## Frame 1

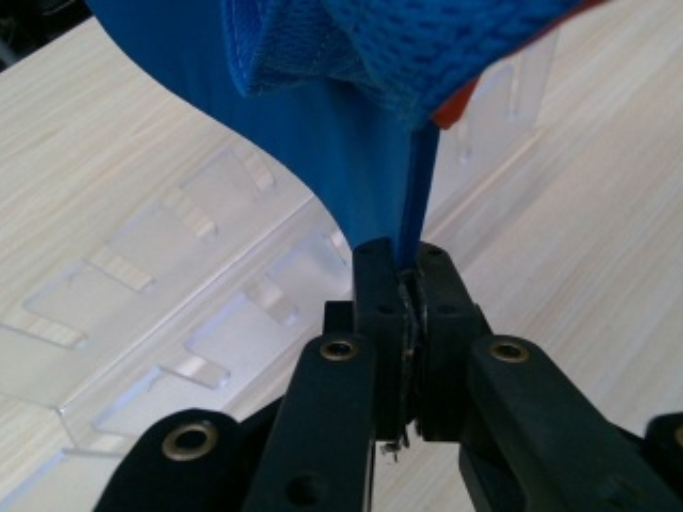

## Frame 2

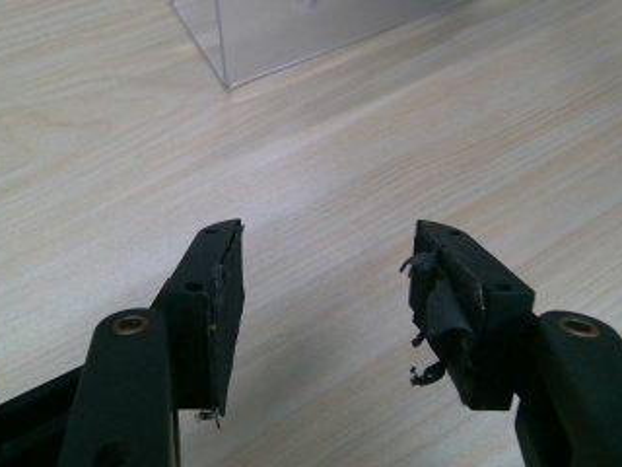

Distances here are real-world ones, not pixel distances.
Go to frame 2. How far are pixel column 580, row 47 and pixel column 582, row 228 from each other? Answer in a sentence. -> The straight-line distance between pixel column 580, row 47 and pixel column 582, row 228 is 10.0 cm.
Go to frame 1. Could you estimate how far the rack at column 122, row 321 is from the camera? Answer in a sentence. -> The depth of the rack at column 122, row 321 is 22.7 cm.
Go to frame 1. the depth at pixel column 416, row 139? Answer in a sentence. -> The range from the camera to pixel column 416, row 139 is 7.9 cm.
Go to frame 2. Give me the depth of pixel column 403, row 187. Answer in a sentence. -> Pixel column 403, row 187 lies at roughly 16.3 cm from the camera.
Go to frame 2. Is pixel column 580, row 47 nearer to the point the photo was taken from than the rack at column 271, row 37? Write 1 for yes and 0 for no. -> 0
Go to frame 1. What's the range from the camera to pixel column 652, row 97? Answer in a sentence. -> Measured from the camera, pixel column 652, row 97 is 26.7 cm away.
